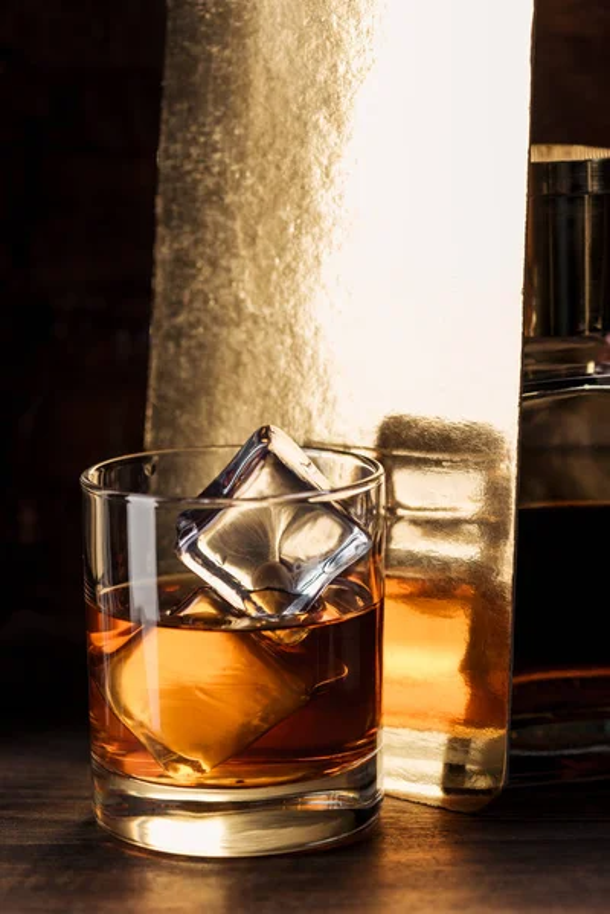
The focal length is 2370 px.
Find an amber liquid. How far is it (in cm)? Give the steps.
Location: (232, 695)
Opposite edges: (92, 692), (378, 701)
Size in pixels = √((378 − 92)² + (701 − 692)²) = 286 px
Actual size ≈ 7.7 cm
Depth = focal length × actual size / size in pixels = 2370 × 7.7 / 286 = 63.8 cm
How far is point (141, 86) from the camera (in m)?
0.806
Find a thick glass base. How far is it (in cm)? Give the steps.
Location: (240, 814)
Opposite edges: (96, 817), (377, 811)
Size in pixels = √((377 − 96)² + (817 − 811)²) = 281 px
Actual size ≈ 7.6 cm
Depth = focal length × actual size / size in pixels = 2370 × 7.6 / 281 = 64.1 cm
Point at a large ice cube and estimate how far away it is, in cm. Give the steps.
Location: (206, 689)
Opposite edges: (109, 698), (346, 674)
Size in pixels = √((346 − 109)² + (698 − 674)²) = 238 px
Actual size ≈ 6.4 cm
Depth = focal length × actual size / size in pixels = 2370 × 6.4 / 238 = 63.7 cm
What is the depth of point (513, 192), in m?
0.651
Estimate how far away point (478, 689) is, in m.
0.674
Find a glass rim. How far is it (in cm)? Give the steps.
Location: (235, 503)
Opposite edges: (80, 479), (382, 479)
Size in pixels = 382 − 80 = 302 px
Actual size ≈ 8.3 cm
Depth = focal length × actual size / size in pixels = 2370 × 8.3 / 302 = 65.1 cm
